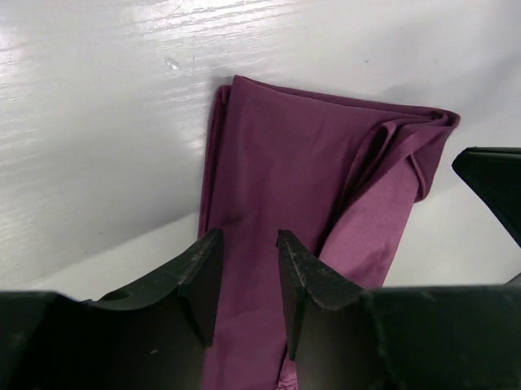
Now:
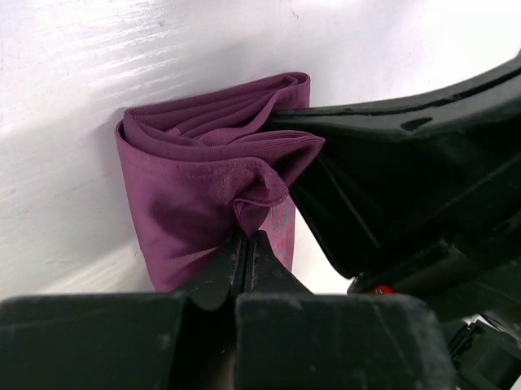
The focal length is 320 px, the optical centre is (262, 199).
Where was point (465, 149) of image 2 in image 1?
out of view
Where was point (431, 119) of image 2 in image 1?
out of view
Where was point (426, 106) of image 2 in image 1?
moved
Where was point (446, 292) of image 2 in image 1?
out of view
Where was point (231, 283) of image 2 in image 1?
on the gripper
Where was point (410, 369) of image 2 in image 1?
on the gripper
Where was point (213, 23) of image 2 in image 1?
[392, 61]
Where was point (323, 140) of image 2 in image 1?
moved
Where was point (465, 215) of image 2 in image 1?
out of view
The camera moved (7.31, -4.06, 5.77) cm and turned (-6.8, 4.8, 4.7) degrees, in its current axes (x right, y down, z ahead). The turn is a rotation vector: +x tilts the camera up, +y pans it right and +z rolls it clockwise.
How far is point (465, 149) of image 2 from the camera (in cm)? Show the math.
Same point in image 1: out of view, so can't triangulate
Depth ≈ 8.1 cm
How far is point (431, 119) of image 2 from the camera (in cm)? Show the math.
Same point in image 1: out of view, so can't triangulate
Depth ≈ 9.0 cm
